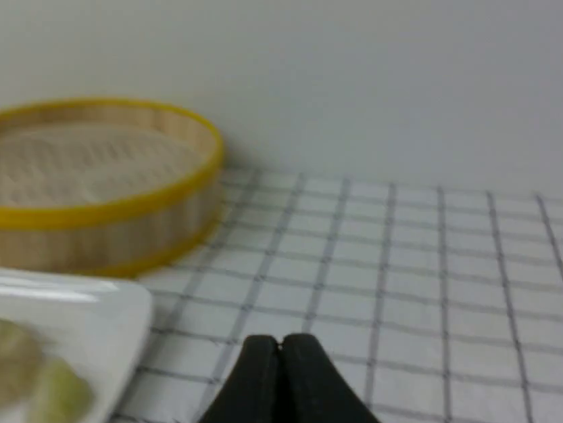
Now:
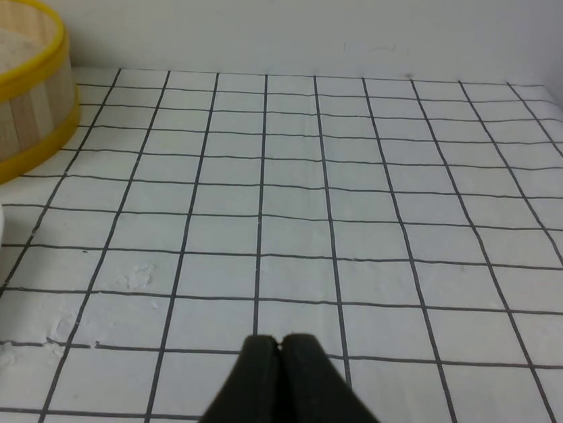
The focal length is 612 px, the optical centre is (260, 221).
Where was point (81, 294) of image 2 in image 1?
[206, 383]
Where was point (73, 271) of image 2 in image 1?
[201, 359]
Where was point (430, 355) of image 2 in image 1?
out of view
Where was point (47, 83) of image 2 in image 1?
[197, 188]
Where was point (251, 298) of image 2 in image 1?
hidden
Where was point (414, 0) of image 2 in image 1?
[545, 122]
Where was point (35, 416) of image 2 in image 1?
out of view
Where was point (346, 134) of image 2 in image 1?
[468, 248]
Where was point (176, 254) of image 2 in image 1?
hidden
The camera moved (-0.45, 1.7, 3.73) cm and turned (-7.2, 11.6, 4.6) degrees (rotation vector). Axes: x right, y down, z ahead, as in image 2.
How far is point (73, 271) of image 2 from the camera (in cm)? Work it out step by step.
Same point in image 1: (201, 359)
Lens distortion: small
With the camera's turn undone = (201, 359) rotated by (7.2, -11.6, -4.6) degrees = (83, 293)
Parallax in y = 293 - 271 = 22 px
Pixels from centre = 293 - 221 = 72 px
Depth = (focal length * move down - pixels from centre * move ahead) / parallax = (612 * 1.7 - 72 * 3.73) / 22 = (1040.4 - 268.56) / 22 = 771.84 / 22 = 35.1 cm
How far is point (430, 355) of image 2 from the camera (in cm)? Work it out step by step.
Same point in image 1: out of view, so can't triangulate
Depth ≈ 30.5 cm
